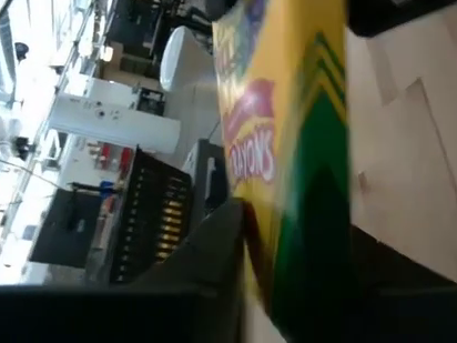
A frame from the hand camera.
### The crayon box near (295, 133) closer than 100 millimeters to the fingertips?
Yes.

